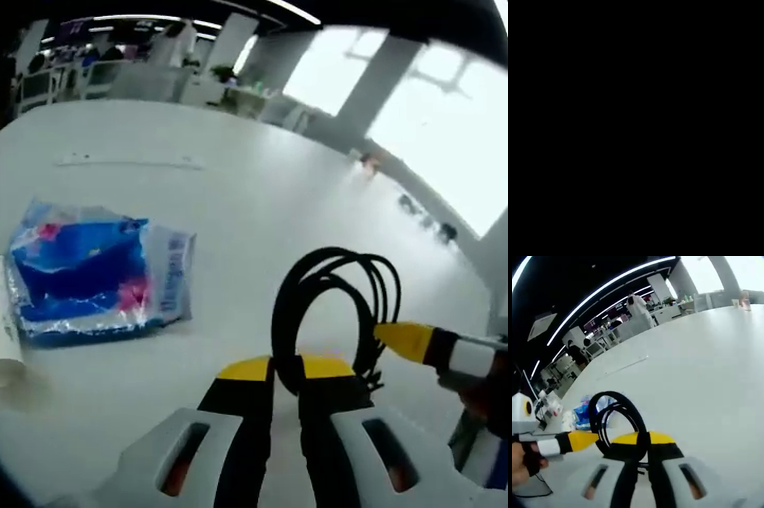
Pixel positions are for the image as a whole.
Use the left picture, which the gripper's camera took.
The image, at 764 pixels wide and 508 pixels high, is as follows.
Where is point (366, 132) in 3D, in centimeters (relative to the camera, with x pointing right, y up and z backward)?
(129.0, 147.2, -213.5)

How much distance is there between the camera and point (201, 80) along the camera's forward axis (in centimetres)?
211.9

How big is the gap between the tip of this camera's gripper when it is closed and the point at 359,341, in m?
0.08

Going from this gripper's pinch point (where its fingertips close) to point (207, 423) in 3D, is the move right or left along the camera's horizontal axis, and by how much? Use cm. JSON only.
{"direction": "left", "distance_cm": 2.6}

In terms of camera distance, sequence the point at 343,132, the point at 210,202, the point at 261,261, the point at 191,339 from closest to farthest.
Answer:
the point at 191,339, the point at 261,261, the point at 210,202, the point at 343,132

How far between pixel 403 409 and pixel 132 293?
310 millimetres

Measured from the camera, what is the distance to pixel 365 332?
0.15 metres

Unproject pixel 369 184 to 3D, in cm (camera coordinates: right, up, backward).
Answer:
(49.8, 30.9, -85.5)

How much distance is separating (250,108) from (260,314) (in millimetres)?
2994

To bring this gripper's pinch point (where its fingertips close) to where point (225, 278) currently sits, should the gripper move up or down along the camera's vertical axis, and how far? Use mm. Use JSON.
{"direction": "up", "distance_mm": 29}

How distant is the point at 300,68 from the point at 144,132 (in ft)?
13.41

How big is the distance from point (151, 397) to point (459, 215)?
2275 mm

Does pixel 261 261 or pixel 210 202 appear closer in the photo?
pixel 261 261

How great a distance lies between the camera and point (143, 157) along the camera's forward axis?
0.35 m

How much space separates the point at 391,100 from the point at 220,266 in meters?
2.83

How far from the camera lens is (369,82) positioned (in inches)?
76.58

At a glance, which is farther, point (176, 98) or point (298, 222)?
point (176, 98)

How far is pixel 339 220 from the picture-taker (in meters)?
0.44

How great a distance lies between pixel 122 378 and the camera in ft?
0.42

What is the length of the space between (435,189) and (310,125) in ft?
6.49

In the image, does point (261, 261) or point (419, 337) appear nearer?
point (419, 337)

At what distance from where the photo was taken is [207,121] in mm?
641

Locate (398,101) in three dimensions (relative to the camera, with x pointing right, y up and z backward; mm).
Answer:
(1546, 1736, -1692)

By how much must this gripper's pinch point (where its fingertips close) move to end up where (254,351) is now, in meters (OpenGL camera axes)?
(-0.011, -0.031, -0.062)

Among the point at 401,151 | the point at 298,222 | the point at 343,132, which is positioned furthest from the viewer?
the point at 343,132

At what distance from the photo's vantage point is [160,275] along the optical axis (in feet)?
0.61

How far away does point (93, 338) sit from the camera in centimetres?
13.4
